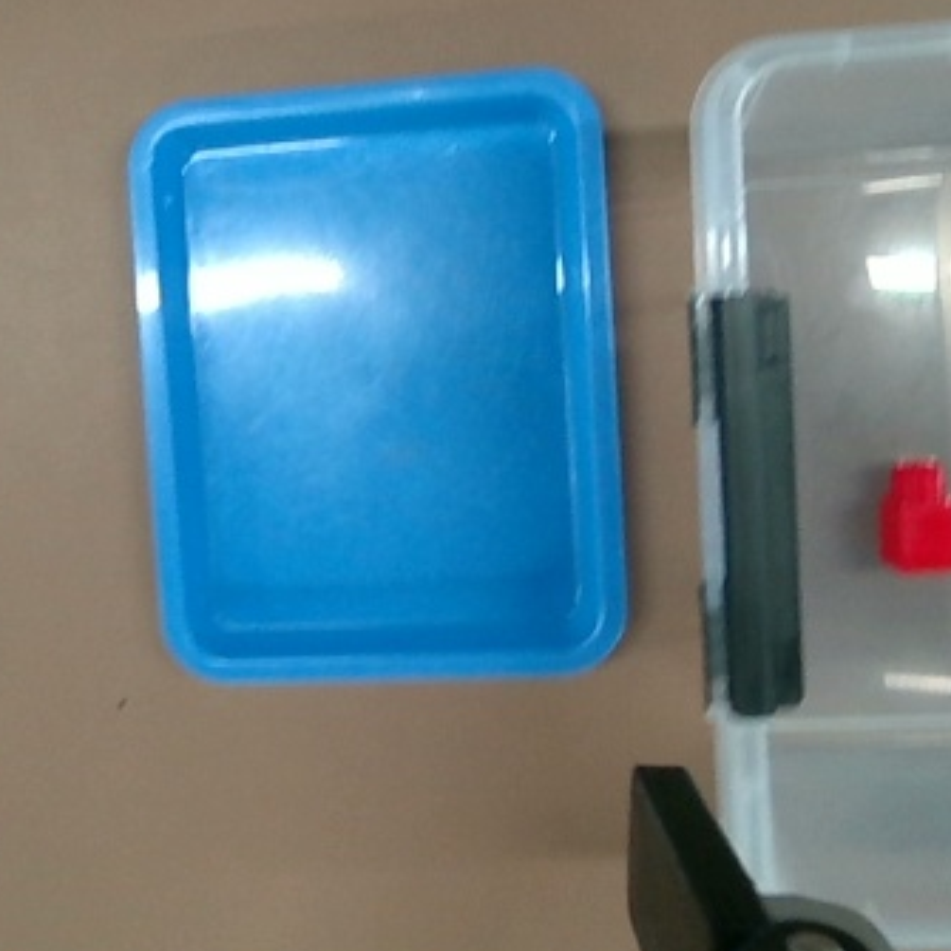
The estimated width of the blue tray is 265 millimeters.
